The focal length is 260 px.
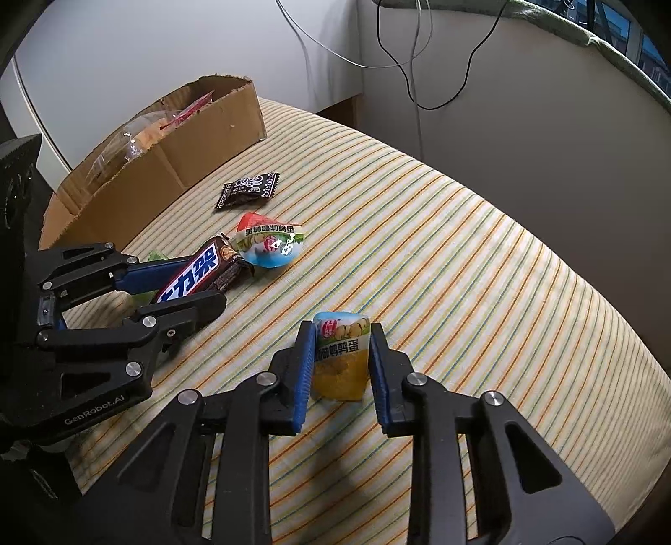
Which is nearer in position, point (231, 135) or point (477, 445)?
point (477, 445)

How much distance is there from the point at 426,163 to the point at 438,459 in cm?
61.4

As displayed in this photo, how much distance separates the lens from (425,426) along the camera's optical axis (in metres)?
0.056

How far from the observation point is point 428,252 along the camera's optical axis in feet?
0.482

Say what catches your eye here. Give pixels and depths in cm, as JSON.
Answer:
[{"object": "yellow snack pouch", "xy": [341, 356], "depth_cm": 10.6}]

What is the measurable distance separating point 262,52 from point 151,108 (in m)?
0.219

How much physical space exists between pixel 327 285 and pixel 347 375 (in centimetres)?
5.3

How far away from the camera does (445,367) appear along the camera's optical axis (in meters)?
0.113

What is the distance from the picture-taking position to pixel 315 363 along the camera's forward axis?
0.111 meters

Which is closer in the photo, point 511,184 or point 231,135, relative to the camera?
point 231,135

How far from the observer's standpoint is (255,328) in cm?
13.3

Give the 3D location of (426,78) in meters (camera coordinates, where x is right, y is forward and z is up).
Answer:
(0.177, 0.394, 0.372)

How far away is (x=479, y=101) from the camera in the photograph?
354mm

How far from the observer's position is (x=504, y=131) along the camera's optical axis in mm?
358

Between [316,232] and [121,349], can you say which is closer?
[121,349]

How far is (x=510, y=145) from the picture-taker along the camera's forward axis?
14.46 inches

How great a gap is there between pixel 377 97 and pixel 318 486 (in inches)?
26.52

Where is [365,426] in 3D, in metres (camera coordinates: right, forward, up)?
(0.013, 0.103, -0.075)
